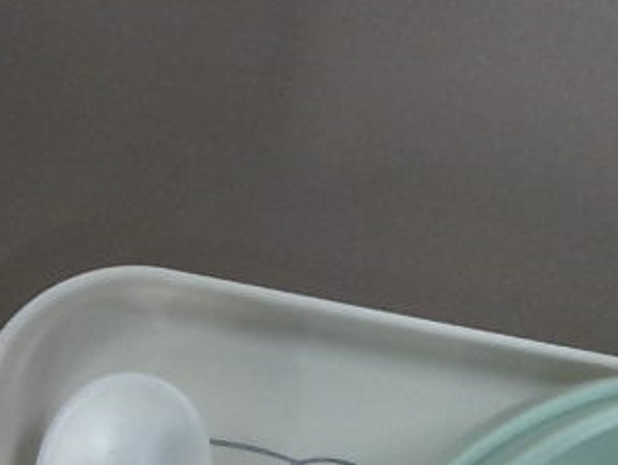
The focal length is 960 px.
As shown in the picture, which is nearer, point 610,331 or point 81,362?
point 81,362

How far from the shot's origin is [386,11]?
0.735 ft

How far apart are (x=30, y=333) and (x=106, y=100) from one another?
0.054 metres

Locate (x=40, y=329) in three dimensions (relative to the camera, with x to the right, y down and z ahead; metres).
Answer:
(-0.057, 0.020, 0.203)

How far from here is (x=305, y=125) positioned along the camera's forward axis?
8.71 inches

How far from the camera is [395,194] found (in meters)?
0.224

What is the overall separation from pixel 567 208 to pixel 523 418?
0.050m

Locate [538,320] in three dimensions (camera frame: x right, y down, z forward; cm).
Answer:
(5.4, 2.1, 22.8)

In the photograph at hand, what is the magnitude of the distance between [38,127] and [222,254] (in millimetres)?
49

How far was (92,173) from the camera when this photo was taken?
8.45 inches

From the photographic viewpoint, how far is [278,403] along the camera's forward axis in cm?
21.7

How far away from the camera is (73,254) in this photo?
0.701 ft

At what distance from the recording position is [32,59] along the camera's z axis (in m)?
0.213

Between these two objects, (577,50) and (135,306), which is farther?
(577,50)

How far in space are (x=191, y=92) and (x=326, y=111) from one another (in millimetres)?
31

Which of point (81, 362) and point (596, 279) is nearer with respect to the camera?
point (81, 362)

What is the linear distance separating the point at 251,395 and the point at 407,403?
36mm

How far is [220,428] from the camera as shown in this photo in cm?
21.5

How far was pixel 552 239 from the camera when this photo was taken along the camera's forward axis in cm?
22.9

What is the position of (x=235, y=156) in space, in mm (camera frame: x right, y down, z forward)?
(-17, -17, 219)

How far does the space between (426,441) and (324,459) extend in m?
0.024
